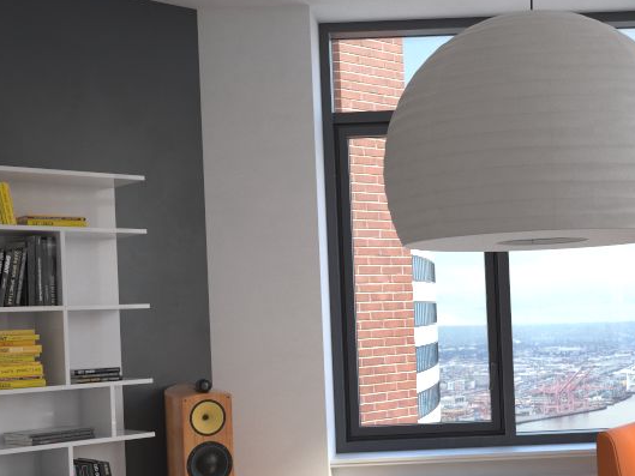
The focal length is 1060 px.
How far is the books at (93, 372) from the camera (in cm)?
489.5
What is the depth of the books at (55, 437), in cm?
477.5
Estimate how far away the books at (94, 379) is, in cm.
488.1
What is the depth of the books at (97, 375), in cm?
488.2
